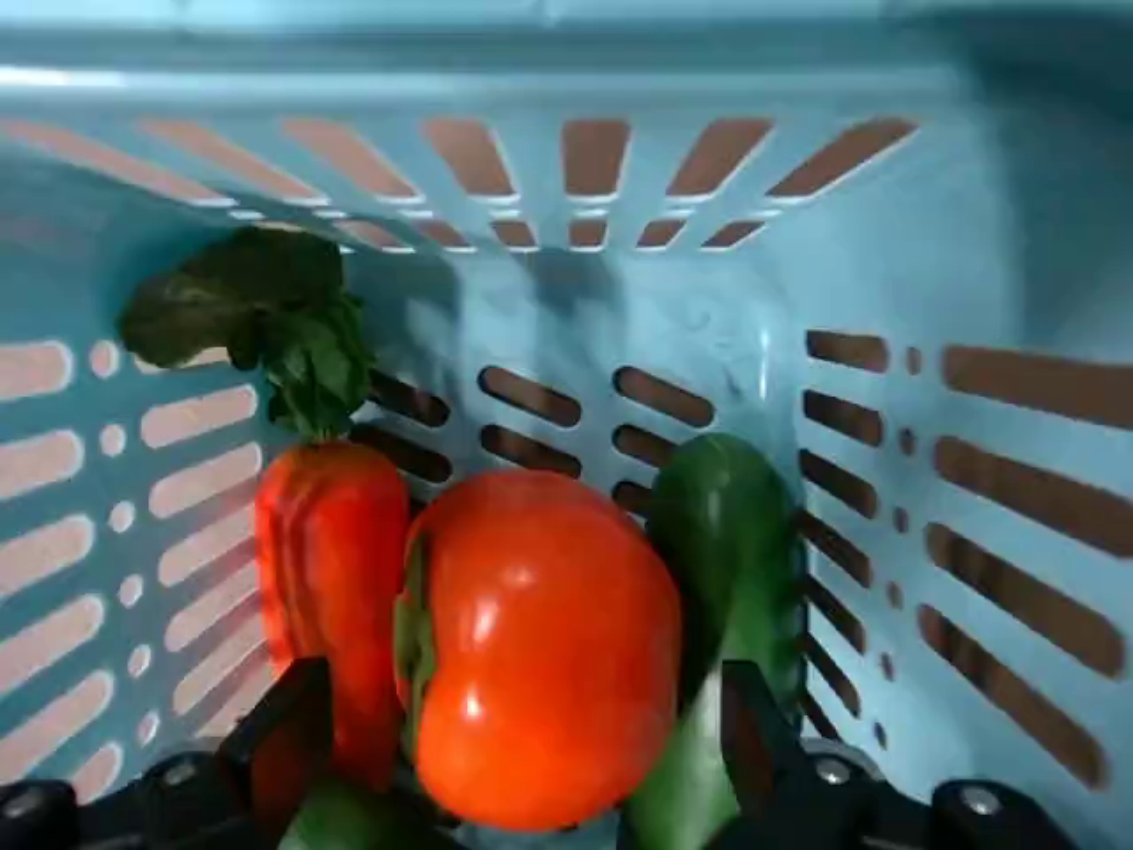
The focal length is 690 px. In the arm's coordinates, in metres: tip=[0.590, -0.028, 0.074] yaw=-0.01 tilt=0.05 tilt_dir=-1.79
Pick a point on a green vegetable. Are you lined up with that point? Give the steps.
Green vegetable: pixel (723, 622)
Spot straight below the gripper: (531, 668)
Gap right in the picture ≈ 0.050 m
Gap up in the picture ≈ -0.002 m
Picture right, in the arm's axes = (cos(yaw), sin(yaw)) = (cos(-0.01), sin(-0.01)) = (1.000, -0.010)
Picture up, in the arm's axes = (-sin(yaw), cos(yaw)) = (0.010, 1.000)
Move = gap right × picture right + gap up × picture up = 0.050 × (1.000, -0.010) + (-0.002) × (0.010, 1.000) = (0.050, -0.003) m
Target = tip + move = (0.590, -0.028) + (0.050, -0.003) = (0.640, -0.031) m
Distance to move = √(0.050² + (-0.003)²) = 0.050 m
Lined up (within 0.02 m)? 0.050 ≥ 0.02, so no
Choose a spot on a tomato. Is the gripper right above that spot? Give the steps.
Tomato: pixel (544, 649)
Spot straight below the gripper: (531, 668)
Gap right in the picture ≈ 0.004 m
Gap up in the picture ≈ 0.008 m
Picture right, in the arm's axes = (cos(yaw), sin(yaw)) = (cos(-0.01), sin(-0.01)) = (1.000, -0.010)
Picture up, in the arm's axes = (-sin(yaw), cos(yaw)) = (0.010, 1.000)
Move = gap right × picture right + gap up × picture up = 0.004 × (1.000, -0.010) + 0.008 × (0.010, 1.000) = (0.004, 0.008) m
Target = tip + move = (0.590, -0.028) + (0.004, 0.008) = (0.594, -0.020) m
Distance to move = √(0.004² + 0.008²) = 0.009 m
Lined up (within 0.02 m)? 0.009 < 0.02, so yes
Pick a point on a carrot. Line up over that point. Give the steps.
Carrot: pixel (331, 595)
Spot straight below the gripper: (531, 668)
Gap right in the picture ≈ -0.053 m
Gap up in the picture ≈ 0.007 m
Picture right, in the arm's axes = (cos(yaw), sin(yaw)) = (cos(-0.01), sin(-0.01)) = (1.000, -0.010)
Picture up, in the arm's axes = (-sin(yaw), cos(yaw)) = (0.010, 1.000)
Move = gap right × picture right + gap up × picture up = -0.053 × (1.000, -0.010) + 0.007 × (0.010, 1.000) = (-0.053, 0.008) m
Target = tip + move = (0.590, -0.028) + (-0.053, 0.008) = (0.537, -0.020) m
Distance to move = √((-0.053)² + 0.008²) = 0.054 m
Already lined up (within 0.02 m)? 0.054 ≥ 0.02, so no
